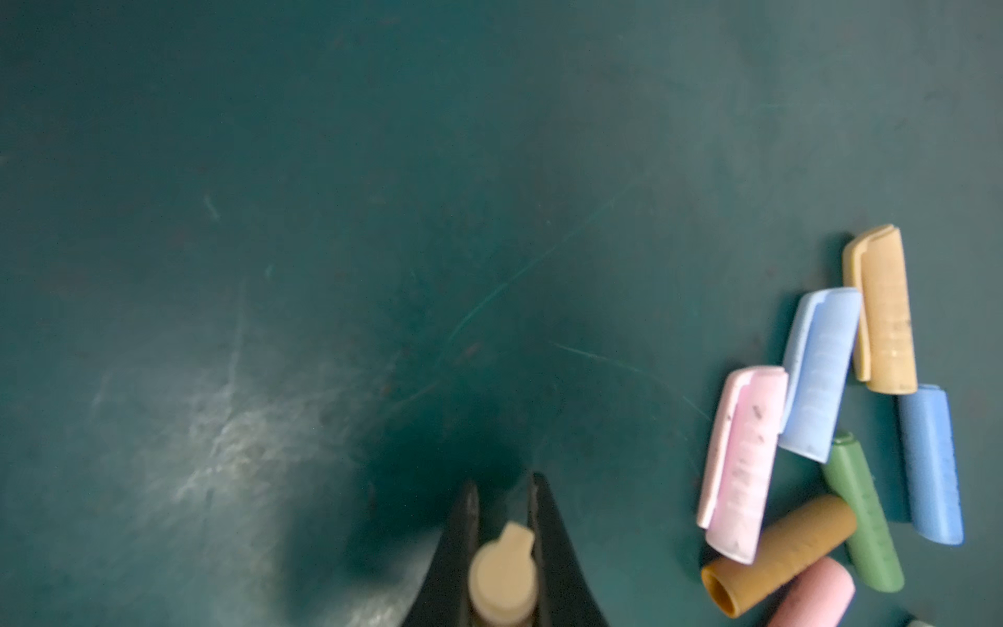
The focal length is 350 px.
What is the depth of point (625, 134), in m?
0.11
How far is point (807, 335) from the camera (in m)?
0.12
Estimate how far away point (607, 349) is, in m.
0.11
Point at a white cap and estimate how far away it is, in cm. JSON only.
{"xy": [503, 586], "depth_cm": 6.2}
